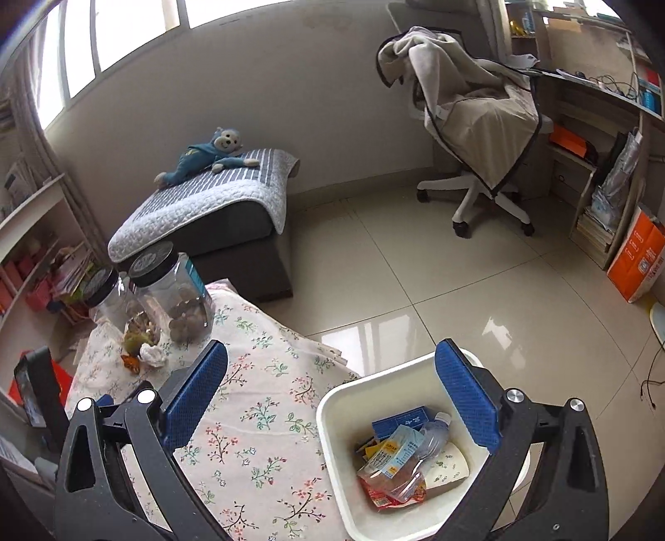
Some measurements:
### distance from camera to the spot at (338, 347)?
a) 41.9 cm
b) 17.0 cm
c) 26.7 cm
d) 65.8 cm
d)

### distance from camera to the spot at (390, 215)?
a) 109.5 cm
b) 66.0 cm
a)

### distance from camera to the spot at (226, 393)?
a) 50.9 cm
b) 81.8 cm
c) 131.5 cm
d) 31.7 cm
d)

### distance from camera to the spot at (362, 102)?
a) 55.0 cm
b) 100.1 cm
b)

